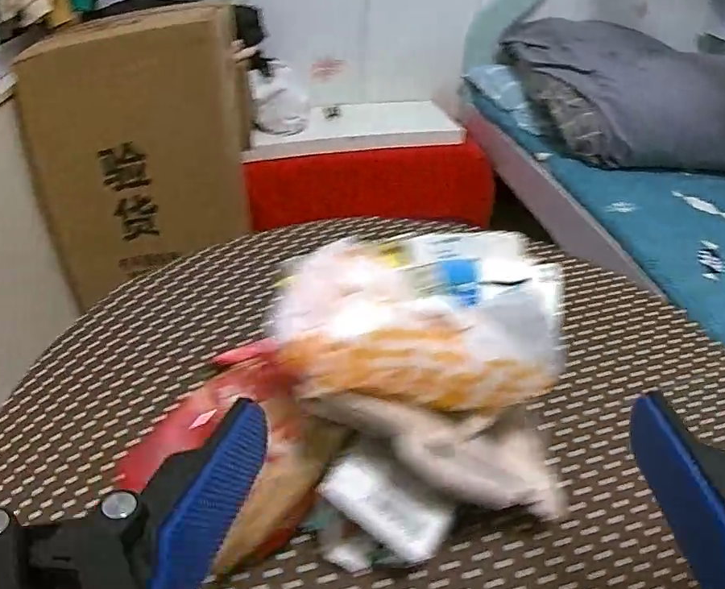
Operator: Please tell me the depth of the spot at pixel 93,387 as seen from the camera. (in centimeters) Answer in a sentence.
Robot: The camera is separated from the spot at pixel 93,387 by 30.7 centimetres.
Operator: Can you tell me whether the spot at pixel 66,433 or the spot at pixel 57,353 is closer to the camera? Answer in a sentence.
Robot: Comparing the spot at pixel 66,433 and the spot at pixel 57,353, the smaller distance from the camera belongs to the spot at pixel 66,433.
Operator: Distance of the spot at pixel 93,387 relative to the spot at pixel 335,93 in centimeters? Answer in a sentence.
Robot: As the crow flies, the spot at pixel 335,93 to the spot at pixel 93,387 is 151.8 centimetres.
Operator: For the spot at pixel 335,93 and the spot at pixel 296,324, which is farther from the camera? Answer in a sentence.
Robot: In this photo, of the spot at pixel 335,93 and the spot at pixel 296,324, the more distant one is the spot at pixel 335,93.
